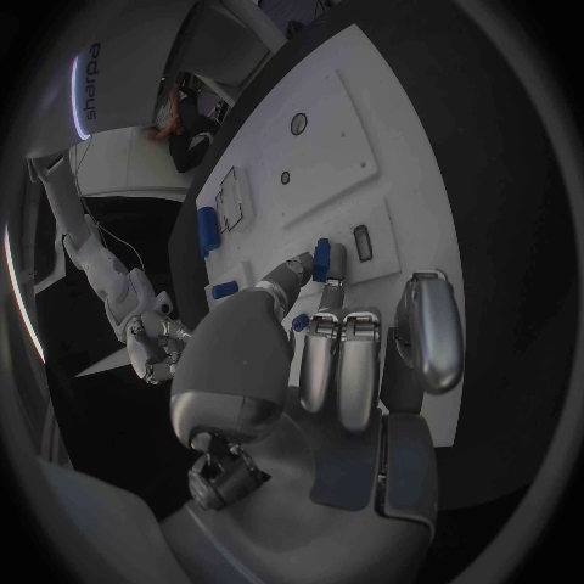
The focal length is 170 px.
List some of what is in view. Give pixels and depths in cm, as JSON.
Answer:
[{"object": "small blue peg", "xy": [321, 258], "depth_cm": 13.2}]

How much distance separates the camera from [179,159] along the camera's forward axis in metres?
1.055

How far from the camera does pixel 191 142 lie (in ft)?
4.003

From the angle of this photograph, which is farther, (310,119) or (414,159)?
(310,119)

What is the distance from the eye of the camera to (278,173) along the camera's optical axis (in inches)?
6.63

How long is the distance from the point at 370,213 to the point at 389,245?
0.085 feet

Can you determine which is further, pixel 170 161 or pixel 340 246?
pixel 170 161

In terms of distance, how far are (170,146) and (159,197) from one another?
15.81 inches

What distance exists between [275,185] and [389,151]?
12.1cm

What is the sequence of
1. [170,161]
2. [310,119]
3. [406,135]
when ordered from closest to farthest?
[406,135], [310,119], [170,161]

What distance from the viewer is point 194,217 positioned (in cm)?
34.0

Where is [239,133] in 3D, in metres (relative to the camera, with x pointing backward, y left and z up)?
(-0.208, 0.088, 0.202)

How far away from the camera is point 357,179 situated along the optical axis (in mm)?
123

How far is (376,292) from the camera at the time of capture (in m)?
0.137

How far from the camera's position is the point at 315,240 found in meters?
0.155

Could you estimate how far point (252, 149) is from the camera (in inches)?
7.73

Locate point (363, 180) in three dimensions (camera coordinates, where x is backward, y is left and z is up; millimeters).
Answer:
(-121, -58, 76)

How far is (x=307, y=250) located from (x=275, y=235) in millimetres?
52
